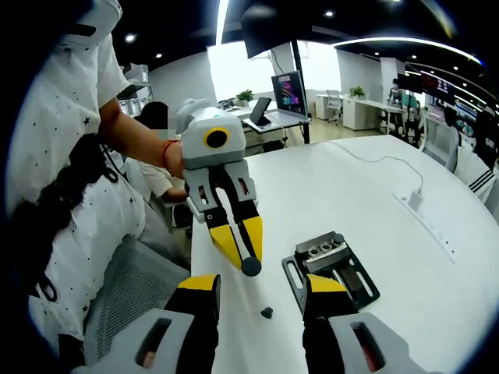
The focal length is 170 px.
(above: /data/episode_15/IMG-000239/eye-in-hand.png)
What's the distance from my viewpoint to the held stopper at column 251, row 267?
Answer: 0.143 meters.
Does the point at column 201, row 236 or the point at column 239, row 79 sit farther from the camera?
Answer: The point at column 239, row 79.
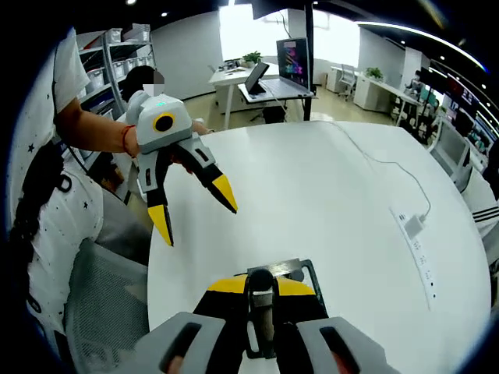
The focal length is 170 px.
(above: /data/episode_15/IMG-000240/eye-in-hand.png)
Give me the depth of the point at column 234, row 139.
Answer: 0.531 meters.
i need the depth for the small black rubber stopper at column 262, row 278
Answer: 0.119 meters.
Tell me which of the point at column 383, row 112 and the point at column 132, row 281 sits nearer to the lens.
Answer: The point at column 132, row 281.
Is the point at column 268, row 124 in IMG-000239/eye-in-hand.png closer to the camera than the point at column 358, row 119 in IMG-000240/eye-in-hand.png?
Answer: Yes.
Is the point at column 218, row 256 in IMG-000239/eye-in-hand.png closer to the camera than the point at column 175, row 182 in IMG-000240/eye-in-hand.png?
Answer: Yes.
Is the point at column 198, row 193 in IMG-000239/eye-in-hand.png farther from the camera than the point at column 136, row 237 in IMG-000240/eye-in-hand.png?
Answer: No.
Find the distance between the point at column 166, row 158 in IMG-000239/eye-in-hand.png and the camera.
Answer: 0.243 meters.
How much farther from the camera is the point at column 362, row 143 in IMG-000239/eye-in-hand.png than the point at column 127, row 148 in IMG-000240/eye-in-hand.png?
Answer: 0.487 meters.
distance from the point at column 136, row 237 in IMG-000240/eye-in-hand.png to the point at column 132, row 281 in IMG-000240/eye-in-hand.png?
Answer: 0.123 meters.
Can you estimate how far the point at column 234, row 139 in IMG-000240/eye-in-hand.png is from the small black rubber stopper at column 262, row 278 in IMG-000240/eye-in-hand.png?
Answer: 0.493 meters.
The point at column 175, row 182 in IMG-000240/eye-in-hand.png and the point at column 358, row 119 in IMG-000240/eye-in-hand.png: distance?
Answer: 2.906 meters.
